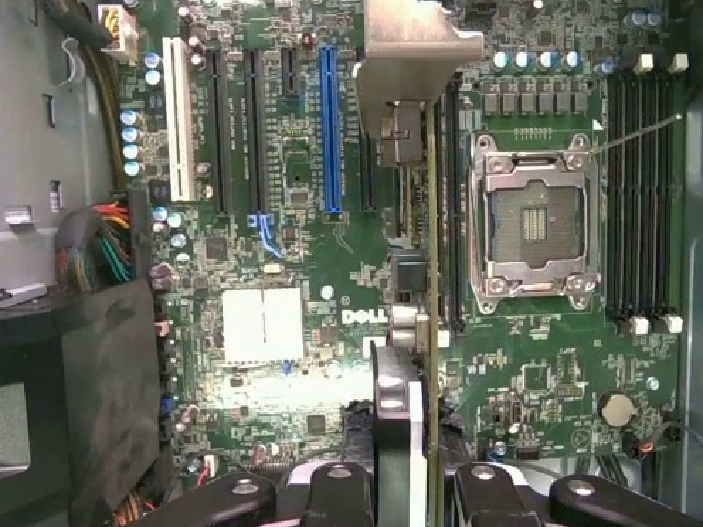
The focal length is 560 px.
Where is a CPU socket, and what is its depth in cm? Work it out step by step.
Pixel: (535, 199)
Endpoints: (532, 152), (534, 297)
Size in the image = sqrt((534 - 532)^2 + (297 - 152)^2) = 145 px
True size: about 8.3 cm
Depth = focal length * true size / size in the image = 560 * 8.3 / 145 = 32.1 cm
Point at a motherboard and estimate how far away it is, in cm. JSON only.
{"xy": [285, 213], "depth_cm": 31.6}
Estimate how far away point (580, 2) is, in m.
0.313
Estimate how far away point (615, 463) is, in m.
0.352
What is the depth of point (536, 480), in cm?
34.3
